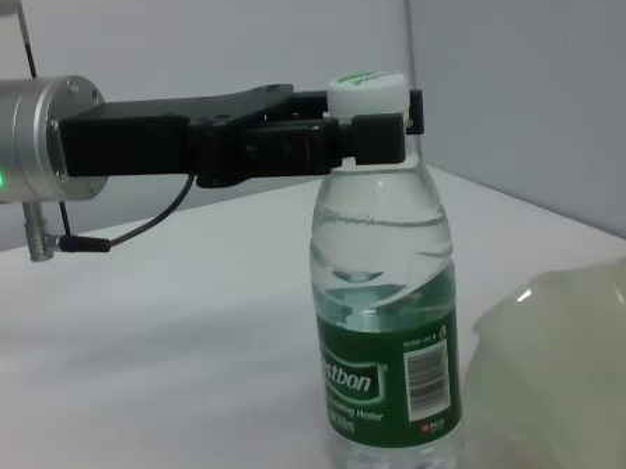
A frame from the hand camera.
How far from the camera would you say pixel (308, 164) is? 12.8 in.
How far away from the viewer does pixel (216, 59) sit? 30.6 in.
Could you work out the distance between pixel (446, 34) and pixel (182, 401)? 17.6 in.
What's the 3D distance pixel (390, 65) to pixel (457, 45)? 3.6 in.
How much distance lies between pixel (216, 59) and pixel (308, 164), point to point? 18.8 in.
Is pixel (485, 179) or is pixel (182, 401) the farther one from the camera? Pixel (485, 179).
